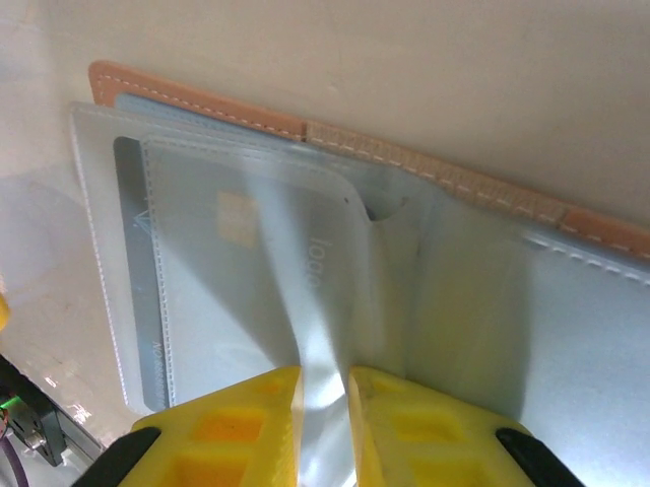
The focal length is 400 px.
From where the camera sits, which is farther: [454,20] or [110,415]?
[110,415]

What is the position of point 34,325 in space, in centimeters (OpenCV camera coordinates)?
(-15.3, 4.3, 20.8)

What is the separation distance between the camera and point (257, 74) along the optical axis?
0.075 metres

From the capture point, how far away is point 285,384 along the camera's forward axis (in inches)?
3.14

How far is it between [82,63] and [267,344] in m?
0.085

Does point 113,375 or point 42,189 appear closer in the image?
point 42,189

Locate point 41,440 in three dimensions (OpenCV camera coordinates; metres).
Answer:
(-0.204, 0.143, 0.286)

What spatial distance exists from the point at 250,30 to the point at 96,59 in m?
0.050

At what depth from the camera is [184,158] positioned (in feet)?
0.258

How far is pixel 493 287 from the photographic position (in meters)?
0.063

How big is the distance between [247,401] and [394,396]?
0.089ft

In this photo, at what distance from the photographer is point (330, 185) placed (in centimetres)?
6.7

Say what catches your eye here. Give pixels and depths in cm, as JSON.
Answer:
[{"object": "greyish card", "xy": [218, 279], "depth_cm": 8.9}]

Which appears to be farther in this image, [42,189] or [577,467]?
[42,189]

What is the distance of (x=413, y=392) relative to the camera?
2.97 inches

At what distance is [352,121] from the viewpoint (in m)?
0.068

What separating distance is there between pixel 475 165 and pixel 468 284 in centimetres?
1.9

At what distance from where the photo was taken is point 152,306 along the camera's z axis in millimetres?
106
